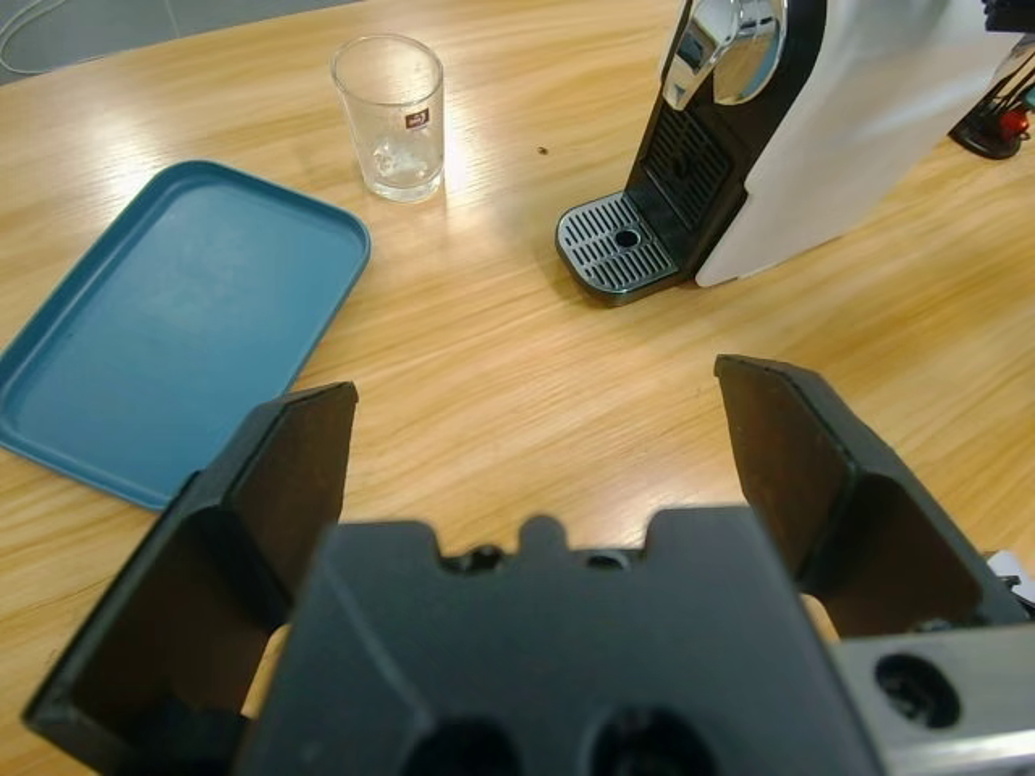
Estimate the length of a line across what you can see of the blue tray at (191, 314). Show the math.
Physical size ≈ 24.0 cm
Opposite edges: (61, 471), (293, 192)
Apparent size = √((293 − 61)² + (471 − 192)²) = 363 px
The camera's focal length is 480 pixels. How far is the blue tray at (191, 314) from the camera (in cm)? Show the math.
Depth = focal length × physical size / apparent size = 480 × 24.0 / 363 = 31.7 cm
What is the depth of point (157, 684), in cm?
6.1
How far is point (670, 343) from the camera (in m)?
0.369
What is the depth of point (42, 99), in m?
0.375
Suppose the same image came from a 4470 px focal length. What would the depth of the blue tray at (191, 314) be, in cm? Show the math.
Depth = focal length × physical size / apparent size = 4470 × 24.0 / 363 = 295.5 cm
